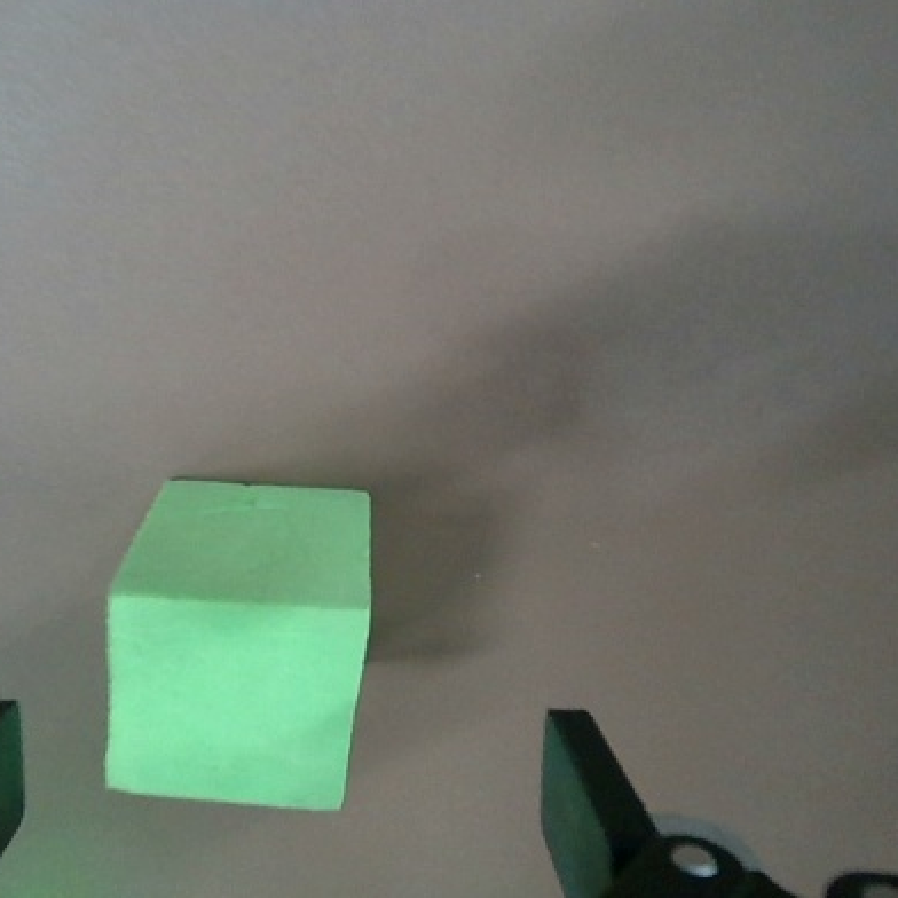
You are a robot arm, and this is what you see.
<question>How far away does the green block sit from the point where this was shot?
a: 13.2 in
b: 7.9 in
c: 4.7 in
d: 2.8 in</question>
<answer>b</answer>
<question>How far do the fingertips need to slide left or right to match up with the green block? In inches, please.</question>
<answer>0.4 in to the left</answer>
